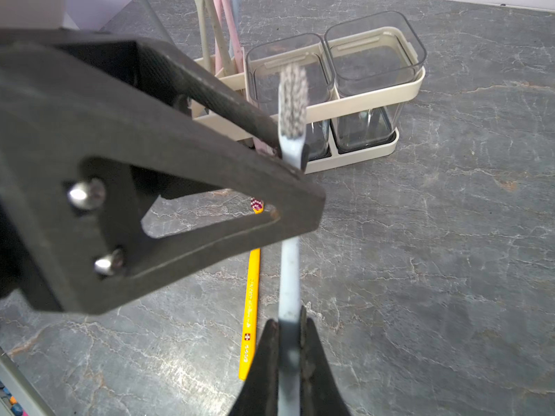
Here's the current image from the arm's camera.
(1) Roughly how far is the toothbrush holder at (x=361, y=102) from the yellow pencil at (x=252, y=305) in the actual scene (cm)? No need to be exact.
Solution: 21 cm
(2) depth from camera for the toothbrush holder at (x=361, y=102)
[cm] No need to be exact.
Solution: 21 cm
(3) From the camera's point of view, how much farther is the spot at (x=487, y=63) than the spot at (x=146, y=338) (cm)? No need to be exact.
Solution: 6 cm
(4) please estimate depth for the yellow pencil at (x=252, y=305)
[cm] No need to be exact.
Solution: 24 cm
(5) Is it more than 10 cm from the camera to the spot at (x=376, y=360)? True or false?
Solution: true
